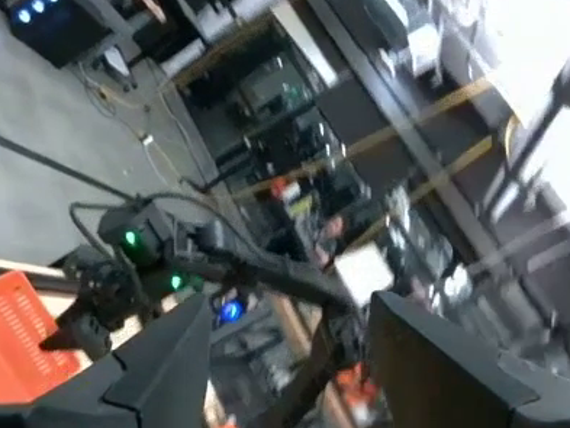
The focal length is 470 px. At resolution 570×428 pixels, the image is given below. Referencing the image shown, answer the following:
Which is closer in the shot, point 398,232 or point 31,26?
point 31,26

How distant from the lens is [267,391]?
323.0 centimetres

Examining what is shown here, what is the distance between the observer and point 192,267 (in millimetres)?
558

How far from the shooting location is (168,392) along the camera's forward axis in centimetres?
6.8

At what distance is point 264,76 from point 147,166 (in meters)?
1.86

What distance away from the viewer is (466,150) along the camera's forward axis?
495.6 cm

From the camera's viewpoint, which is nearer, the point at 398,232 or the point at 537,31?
the point at 537,31

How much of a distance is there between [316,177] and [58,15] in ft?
9.07

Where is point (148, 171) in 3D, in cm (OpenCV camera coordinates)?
(-117.4, -36.0, 396.9)

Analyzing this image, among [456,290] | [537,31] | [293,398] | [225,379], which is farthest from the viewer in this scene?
[456,290]

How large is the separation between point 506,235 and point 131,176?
11.982 feet

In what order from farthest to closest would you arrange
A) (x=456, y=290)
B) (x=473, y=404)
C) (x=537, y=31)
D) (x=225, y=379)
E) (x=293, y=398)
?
(x=456, y=290) → (x=537, y=31) → (x=225, y=379) → (x=293, y=398) → (x=473, y=404)

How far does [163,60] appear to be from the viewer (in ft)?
15.11

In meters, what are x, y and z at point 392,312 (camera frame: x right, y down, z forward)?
(0.021, 0.020, 0.094)

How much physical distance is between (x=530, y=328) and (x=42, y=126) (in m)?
4.65

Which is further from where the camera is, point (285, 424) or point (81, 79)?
point (81, 79)

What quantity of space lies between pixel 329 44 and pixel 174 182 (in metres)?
2.26

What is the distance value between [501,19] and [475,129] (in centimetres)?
127.0

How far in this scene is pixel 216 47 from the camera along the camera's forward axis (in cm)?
451.0

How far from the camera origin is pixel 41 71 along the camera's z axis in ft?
10.24

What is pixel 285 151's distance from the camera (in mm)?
4917

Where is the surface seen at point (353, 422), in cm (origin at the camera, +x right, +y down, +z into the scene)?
(31.4, 97.1, 217.2)

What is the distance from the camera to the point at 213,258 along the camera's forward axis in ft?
1.87
